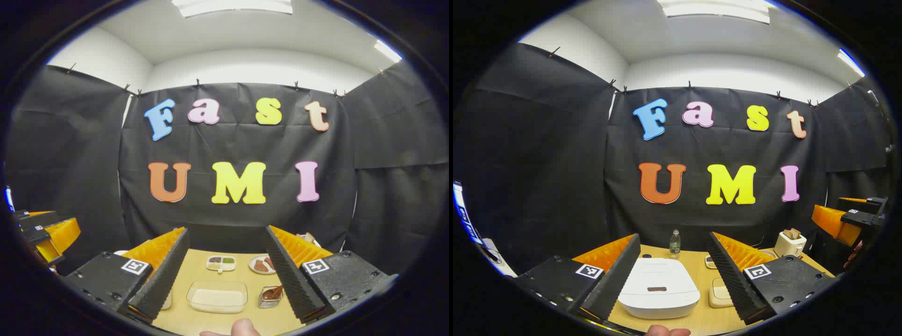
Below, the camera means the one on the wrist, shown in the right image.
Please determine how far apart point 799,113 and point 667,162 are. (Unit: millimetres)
approx. 1109 millimetres
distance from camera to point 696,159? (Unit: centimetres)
approx. 94 centimetres
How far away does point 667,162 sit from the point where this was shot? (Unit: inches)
approx. 37 inches
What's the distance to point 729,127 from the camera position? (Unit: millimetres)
approx. 935 millimetres
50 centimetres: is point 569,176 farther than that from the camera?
yes
